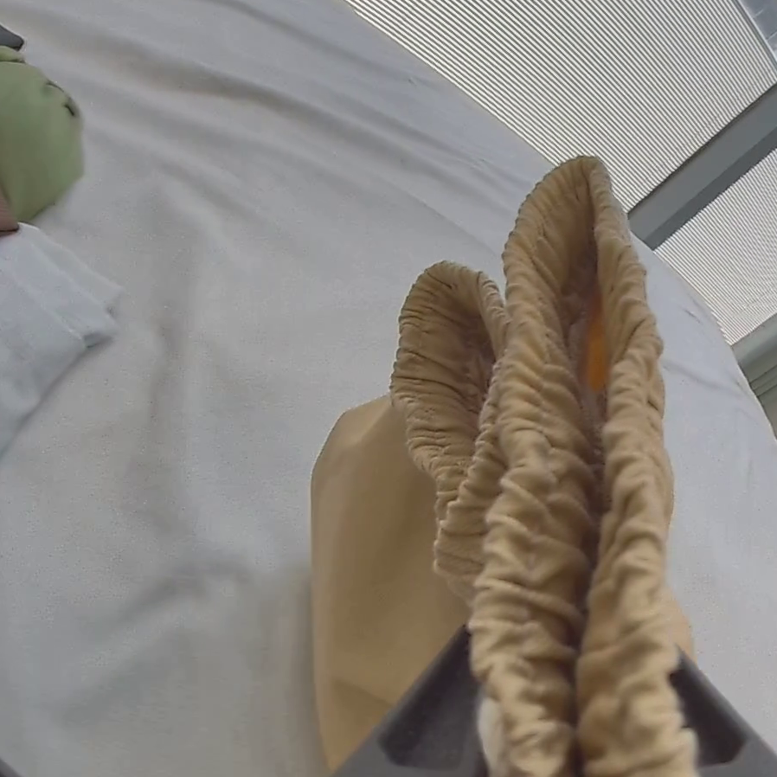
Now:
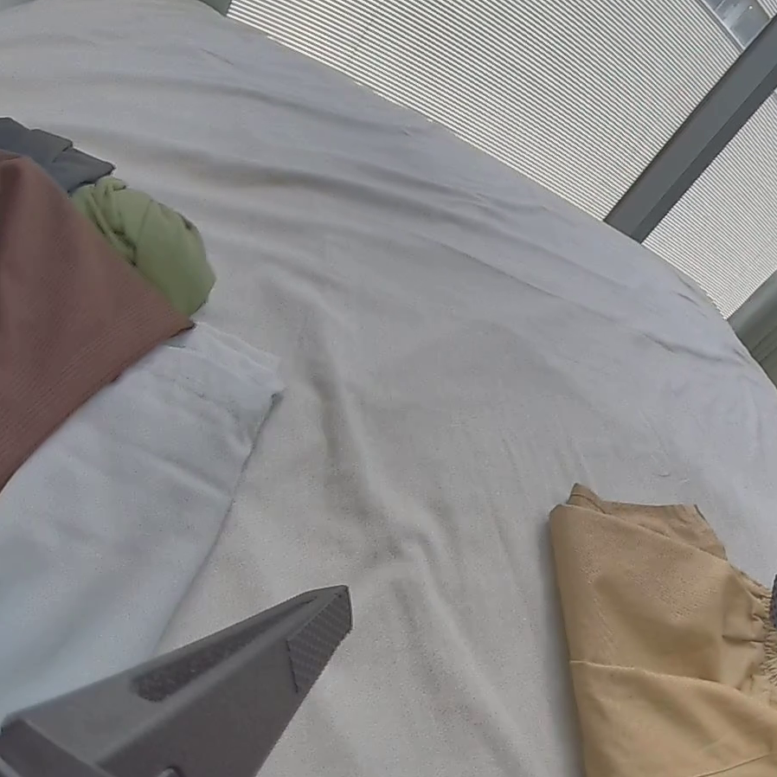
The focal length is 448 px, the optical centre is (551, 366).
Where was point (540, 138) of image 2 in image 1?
[562, 124]
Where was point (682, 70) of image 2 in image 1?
[724, 78]
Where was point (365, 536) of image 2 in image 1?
[158, 558]
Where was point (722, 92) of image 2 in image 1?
[763, 108]
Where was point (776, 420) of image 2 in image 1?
[767, 465]
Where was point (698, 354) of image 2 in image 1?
[694, 377]
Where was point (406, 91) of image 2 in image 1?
[426, 49]
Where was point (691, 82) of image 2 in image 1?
[732, 93]
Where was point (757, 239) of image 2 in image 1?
[774, 270]
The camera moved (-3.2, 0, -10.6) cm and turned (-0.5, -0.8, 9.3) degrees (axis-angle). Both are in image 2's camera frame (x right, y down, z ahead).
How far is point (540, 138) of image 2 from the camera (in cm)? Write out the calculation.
In image 1: (562, 124)
Lens distortion: too large to triangulate
Depth by eye ≈ 128.1 cm
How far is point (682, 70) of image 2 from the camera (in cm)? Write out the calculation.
In image 1: (724, 78)
Lens distortion: too large to triangulate
Depth by eye ≈ 123.2 cm
